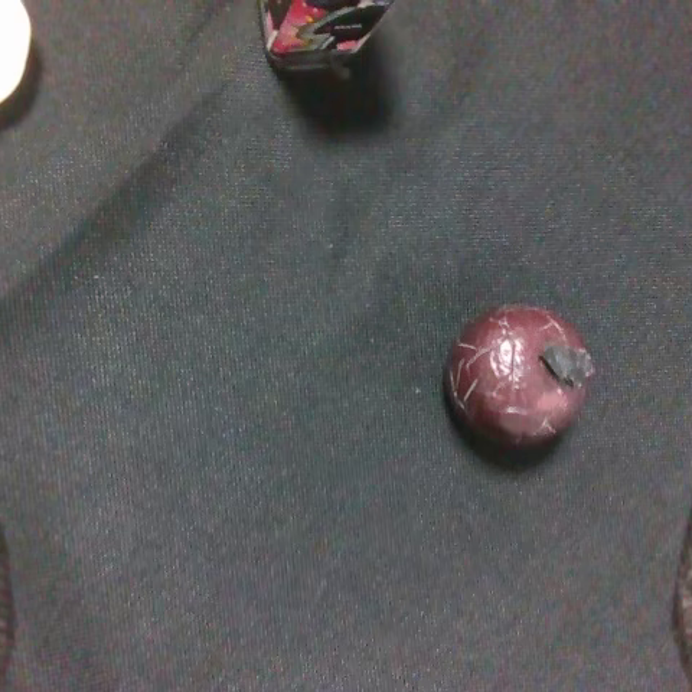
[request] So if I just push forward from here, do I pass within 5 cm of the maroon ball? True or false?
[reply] False
